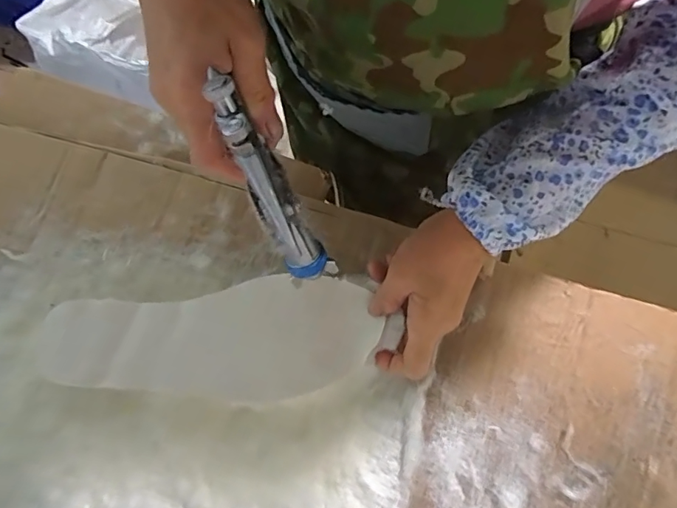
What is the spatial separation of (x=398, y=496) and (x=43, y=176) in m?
0.413

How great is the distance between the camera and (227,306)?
0.372m

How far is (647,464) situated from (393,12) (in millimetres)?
389

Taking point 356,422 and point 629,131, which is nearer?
point 629,131

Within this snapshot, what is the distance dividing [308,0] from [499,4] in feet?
0.326

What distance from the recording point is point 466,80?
246 mm

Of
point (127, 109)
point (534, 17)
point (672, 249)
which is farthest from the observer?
point (672, 249)

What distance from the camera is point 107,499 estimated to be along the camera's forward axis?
356mm

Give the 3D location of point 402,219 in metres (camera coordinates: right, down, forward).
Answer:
(0.084, -0.045, 0.608)

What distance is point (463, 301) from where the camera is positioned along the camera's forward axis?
0.328 metres

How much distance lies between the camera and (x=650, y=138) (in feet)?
0.897

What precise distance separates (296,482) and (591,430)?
0.790ft

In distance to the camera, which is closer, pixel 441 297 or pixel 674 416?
pixel 441 297

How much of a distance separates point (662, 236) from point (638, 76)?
1044 millimetres

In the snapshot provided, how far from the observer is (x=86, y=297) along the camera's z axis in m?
0.389

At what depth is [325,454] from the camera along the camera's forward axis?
0.356 metres

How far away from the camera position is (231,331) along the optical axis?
37.1 cm

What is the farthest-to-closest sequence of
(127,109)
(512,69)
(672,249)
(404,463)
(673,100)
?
1. (672,249)
2. (127,109)
3. (404,463)
4. (673,100)
5. (512,69)

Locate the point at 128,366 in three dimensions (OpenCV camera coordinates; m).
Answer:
(-0.164, 0.088, 0.365)

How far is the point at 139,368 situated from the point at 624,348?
15.67 inches

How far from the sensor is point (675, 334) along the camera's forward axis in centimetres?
39.4

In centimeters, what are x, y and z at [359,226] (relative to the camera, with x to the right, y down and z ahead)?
(1.8, -2.4, 40.1)

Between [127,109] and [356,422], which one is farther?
[127,109]
